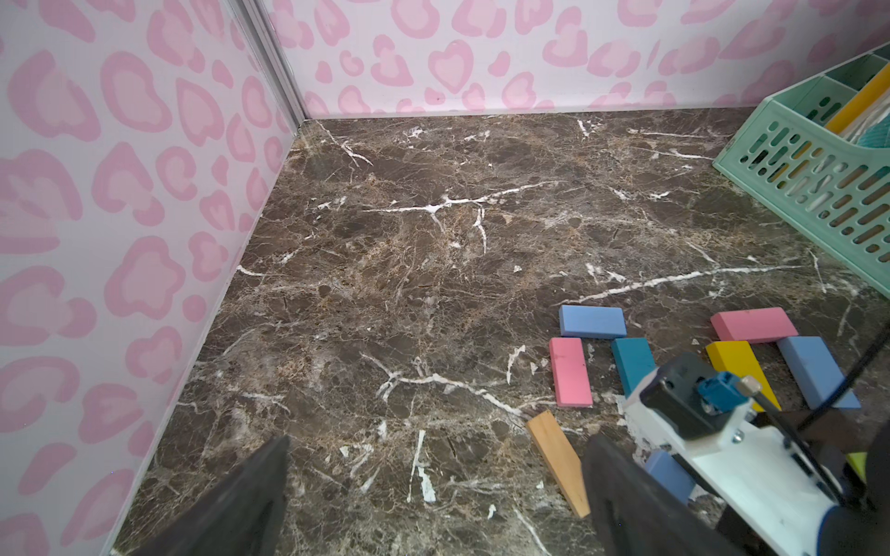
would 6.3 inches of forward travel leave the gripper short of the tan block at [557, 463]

no

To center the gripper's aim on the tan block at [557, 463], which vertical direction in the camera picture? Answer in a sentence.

Per the wrist feed, pointing the jaws at the tan block at [557, 463] needs a move down.

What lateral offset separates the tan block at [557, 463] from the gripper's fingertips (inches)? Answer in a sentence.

For the fingers to line up with the tan block at [557, 463], the hand should shift 4.1 inches to the right.

